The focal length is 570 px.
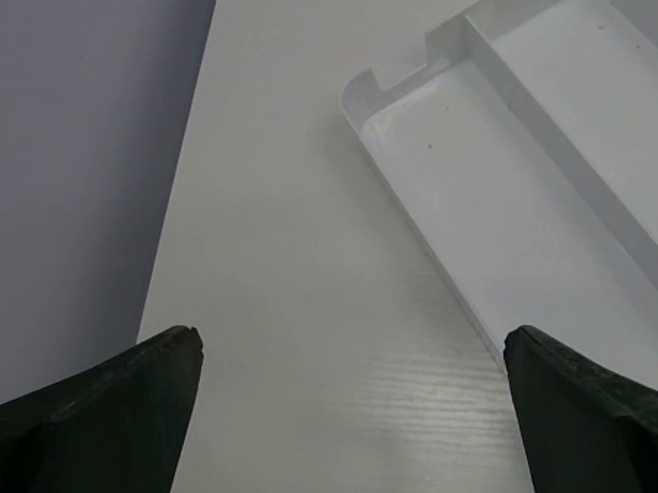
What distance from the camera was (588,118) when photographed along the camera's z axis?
0.922ft

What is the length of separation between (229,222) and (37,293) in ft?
0.34

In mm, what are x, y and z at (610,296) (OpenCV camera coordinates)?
(127, 23, 248)

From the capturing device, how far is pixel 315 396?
27.2cm

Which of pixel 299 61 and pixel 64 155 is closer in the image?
pixel 64 155

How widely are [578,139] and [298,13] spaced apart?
0.631 ft

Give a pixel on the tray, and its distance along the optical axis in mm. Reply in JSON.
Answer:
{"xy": [514, 193], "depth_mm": 279}

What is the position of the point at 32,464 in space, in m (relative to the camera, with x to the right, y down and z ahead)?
(-0.042, 0.031, 0.082)

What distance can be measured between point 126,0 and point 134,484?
32.7 cm

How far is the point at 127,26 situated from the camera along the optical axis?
36.3 centimetres

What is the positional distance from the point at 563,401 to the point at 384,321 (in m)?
0.17

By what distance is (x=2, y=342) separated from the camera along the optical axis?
10.98 inches

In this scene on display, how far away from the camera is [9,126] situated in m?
0.28

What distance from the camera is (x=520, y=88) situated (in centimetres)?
27.9

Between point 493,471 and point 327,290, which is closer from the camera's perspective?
point 493,471

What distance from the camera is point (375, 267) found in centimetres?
28.8

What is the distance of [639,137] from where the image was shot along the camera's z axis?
0.27 meters

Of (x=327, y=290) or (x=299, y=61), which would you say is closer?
(x=327, y=290)
